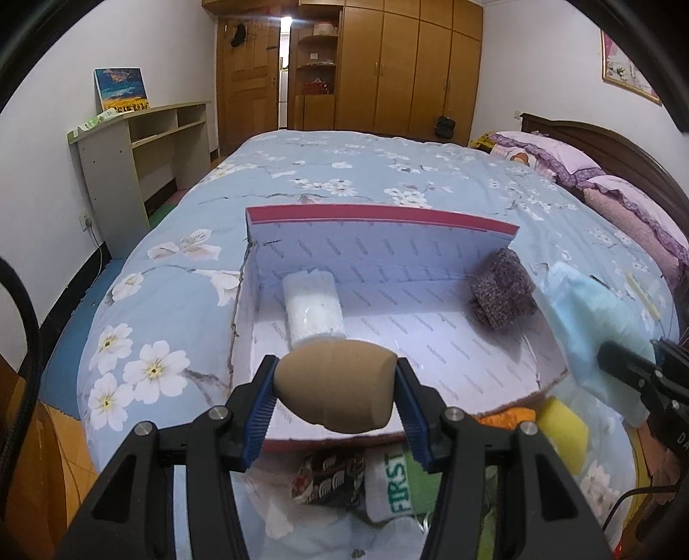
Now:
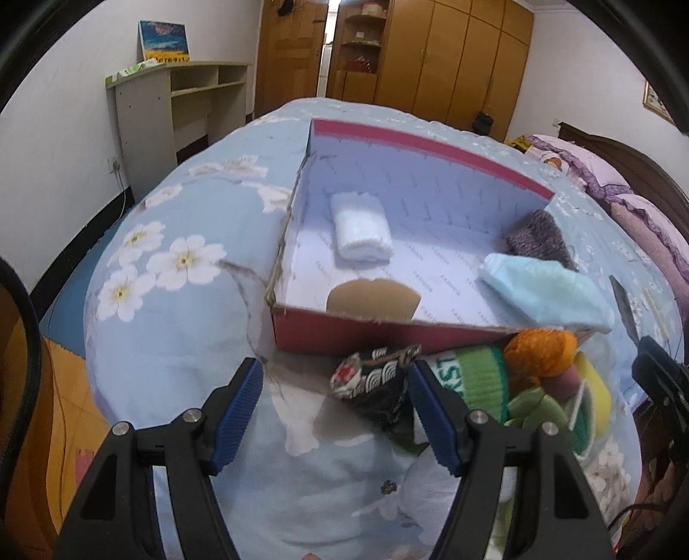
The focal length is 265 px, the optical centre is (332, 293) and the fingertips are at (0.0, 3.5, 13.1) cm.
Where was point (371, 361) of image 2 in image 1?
[322, 472]
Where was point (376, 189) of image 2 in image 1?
[326, 263]
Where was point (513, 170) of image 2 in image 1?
[469, 216]
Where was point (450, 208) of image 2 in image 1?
[406, 265]
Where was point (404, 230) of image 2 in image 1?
[359, 302]
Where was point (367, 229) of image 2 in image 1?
[316, 321]
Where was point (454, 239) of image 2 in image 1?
[412, 299]
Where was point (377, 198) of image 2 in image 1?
[328, 272]
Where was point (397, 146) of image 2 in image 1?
[339, 220]
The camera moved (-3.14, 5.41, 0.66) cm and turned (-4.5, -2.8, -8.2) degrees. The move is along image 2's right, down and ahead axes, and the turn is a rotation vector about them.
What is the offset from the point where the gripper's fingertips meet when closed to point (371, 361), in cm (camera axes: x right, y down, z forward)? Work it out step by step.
Same point in image 1: (322, 472)
Lens distortion: too large to triangulate
Depth by eye ≈ 12.1 cm
Right of the camera = (x − centre x) × depth / focal length = (371 − 332) × 12.1 / 265 = 1.8 cm
Down from the camera = (y − centre y) × depth / focal length = (361 − 293) × 12.1 / 265 = 3.1 cm
From the fingertips = (right, down, depth) − fingertips = (1.8, 3.1, 12.1) − (0.0, 3.5, 13.1) = (1.8, -0.4, -1.0) cm
Is that point where the fingertips would close? yes
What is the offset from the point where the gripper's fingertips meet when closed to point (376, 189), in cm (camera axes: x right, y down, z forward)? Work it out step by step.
Same point in image 1: (326, 263)
Lens distortion: too large to triangulate
Depth by eye ≈ 24.4 cm
Right of the camera ≈ 4.3 cm
Down from the camera ≈ -10.3 cm
From the fingertips = (right, down, depth) − fingertips = (4.3, -10.3, 24.4) − (0.0, 3.5, 13.1) = (4.3, -13.8, 11.3) cm
Is that point where the fingertips would close? no
